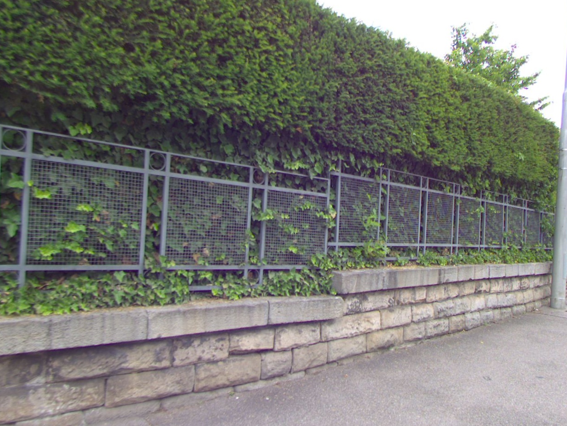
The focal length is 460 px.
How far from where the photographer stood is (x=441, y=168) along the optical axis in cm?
579

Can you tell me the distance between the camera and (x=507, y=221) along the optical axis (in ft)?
23.5

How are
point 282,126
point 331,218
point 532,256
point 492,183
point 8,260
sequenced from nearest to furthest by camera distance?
point 8,260 → point 282,126 → point 331,218 → point 492,183 → point 532,256

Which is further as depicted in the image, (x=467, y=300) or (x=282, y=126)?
(x=467, y=300)

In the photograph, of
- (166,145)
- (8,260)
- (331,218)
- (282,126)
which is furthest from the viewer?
(331,218)

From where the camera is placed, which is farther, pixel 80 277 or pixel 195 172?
pixel 195 172

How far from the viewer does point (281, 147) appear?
4.02 meters

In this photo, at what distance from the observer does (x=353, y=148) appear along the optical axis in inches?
179

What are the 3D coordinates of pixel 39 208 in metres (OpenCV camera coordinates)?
(-1.49, -0.03, 2.87)

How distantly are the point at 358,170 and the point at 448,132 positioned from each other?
1.56 metres

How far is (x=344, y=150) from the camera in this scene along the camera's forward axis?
4402 millimetres

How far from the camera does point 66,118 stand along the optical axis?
2.95 m

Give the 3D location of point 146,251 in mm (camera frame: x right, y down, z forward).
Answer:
(-969, 261, 3271)

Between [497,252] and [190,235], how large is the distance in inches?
201

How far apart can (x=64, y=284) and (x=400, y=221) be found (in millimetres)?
3605

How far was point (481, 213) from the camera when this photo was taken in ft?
20.2

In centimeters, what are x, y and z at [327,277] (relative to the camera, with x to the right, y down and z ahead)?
(40, 57, 414)

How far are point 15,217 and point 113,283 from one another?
685 mm

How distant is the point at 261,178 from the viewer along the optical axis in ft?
12.9

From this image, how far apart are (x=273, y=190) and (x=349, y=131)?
37.1 inches

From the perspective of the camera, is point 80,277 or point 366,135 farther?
point 366,135

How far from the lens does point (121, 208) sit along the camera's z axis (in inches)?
126

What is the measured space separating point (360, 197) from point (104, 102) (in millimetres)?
2637
